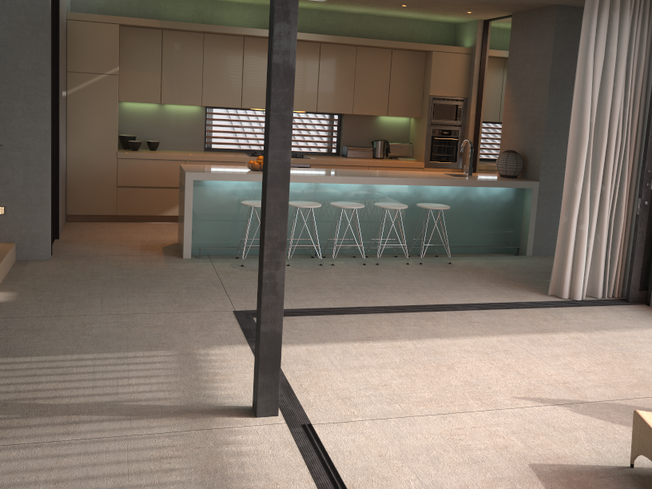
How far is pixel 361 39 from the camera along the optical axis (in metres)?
9.44

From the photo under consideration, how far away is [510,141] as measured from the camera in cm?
893

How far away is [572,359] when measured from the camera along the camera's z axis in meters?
5.06

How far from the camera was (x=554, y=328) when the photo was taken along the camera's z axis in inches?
227

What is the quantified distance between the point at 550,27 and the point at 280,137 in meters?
5.63

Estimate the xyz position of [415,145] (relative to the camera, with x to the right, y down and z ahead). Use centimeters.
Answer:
(132, -148, 1037)

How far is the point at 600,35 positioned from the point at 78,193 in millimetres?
6304

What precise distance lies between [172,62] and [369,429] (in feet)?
21.6

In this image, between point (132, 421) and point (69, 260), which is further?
point (69, 260)

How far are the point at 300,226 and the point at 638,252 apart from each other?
346 centimetres

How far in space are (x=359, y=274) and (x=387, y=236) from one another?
69 cm

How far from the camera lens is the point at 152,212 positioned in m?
9.19

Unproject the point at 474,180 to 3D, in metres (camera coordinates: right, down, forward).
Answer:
(1.71, -0.74, 8.07)

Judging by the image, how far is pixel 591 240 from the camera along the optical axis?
6523 mm

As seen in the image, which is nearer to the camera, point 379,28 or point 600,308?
point 600,308

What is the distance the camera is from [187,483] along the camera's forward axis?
3.21 m

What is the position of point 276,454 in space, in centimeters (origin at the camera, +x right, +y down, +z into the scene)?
(-24, 101, 349)

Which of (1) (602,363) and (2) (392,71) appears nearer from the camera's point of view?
(1) (602,363)

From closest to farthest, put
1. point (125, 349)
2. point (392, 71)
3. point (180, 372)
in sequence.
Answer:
1. point (180, 372)
2. point (125, 349)
3. point (392, 71)

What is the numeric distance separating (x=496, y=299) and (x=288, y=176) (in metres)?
3.45

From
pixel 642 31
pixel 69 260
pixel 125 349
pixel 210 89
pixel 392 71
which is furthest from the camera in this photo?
pixel 392 71

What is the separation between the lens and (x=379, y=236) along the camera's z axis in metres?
7.64

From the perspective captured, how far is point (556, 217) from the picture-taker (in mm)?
8469
